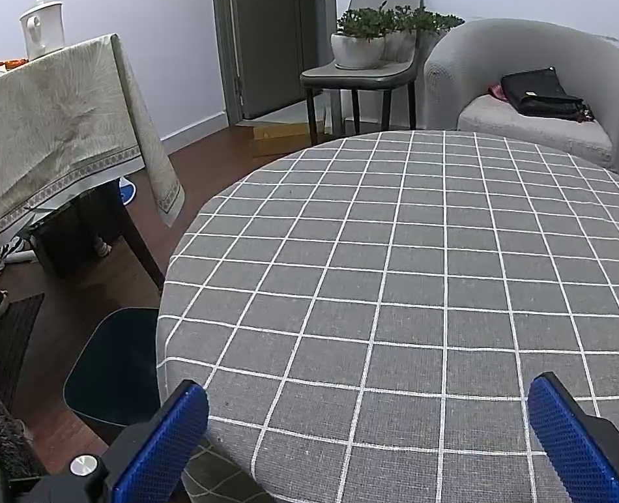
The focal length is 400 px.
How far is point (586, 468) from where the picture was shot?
2.52 inches

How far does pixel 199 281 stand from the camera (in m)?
0.28

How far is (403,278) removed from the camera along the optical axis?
10.17 inches

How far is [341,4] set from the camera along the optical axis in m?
1.71

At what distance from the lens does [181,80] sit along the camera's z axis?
2.16 m

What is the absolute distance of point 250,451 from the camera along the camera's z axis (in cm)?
16.7

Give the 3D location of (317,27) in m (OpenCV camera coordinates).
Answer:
(0.011, -1.766, 2.807)

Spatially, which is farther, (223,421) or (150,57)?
(150,57)

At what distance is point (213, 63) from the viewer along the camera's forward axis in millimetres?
2308

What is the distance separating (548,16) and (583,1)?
172 mm

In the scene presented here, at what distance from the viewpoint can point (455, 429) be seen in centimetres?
16.2

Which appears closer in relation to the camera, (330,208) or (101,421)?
(330,208)

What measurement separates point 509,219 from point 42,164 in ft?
2.46

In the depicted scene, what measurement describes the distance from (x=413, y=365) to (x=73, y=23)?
84.17 inches

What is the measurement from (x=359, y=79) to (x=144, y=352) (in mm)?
1184

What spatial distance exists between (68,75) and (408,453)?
0.78m

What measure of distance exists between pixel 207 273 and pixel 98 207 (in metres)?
1.25

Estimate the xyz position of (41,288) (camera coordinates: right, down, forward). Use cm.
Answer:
(-101.2, 12.7, 124.8)

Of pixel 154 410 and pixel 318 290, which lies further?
pixel 154 410

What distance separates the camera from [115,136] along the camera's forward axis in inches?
27.57

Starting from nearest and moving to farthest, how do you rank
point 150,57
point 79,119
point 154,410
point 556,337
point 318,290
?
point 556,337 < point 318,290 < point 79,119 < point 154,410 < point 150,57

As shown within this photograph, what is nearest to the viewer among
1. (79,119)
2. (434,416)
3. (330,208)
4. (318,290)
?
(434,416)

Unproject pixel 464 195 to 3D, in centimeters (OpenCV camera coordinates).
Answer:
(14.2, -5.3, 34.6)
